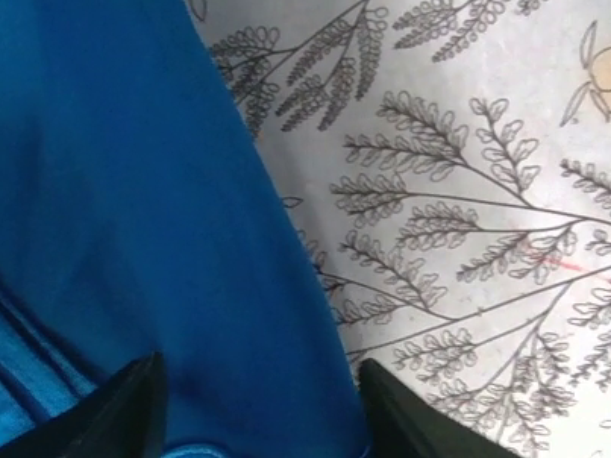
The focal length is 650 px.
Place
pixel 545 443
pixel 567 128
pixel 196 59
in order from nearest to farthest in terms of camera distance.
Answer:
pixel 196 59
pixel 567 128
pixel 545 443

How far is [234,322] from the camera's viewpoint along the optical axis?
0.411 feet

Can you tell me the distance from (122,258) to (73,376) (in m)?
0.030

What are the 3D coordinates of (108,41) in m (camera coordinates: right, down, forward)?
(-0.035, -0.033, 0.116)

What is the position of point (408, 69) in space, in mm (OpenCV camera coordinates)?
(20, -31, 131)

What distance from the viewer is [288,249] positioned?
0.119 meters

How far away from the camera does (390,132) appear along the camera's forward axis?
0.135 meters

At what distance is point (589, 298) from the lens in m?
0.150

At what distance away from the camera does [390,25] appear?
0.128 meters

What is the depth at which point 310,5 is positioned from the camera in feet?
0.414

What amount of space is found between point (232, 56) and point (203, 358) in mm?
60

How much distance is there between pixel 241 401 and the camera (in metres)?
0.128

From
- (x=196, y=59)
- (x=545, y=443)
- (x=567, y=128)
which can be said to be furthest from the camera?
(x=545, y=443)

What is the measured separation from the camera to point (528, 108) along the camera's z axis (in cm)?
13.5

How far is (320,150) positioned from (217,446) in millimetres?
65

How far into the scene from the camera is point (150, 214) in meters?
0.126

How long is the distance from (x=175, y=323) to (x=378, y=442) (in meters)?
0.047

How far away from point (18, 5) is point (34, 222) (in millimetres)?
41

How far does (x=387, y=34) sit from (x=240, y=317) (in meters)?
0.061

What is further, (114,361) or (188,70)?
(114,361)

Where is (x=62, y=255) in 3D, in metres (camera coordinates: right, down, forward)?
(-0.050, 0.005, 0.131)

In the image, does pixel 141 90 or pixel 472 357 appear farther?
pixel 472 357

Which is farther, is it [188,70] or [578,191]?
[578,191]
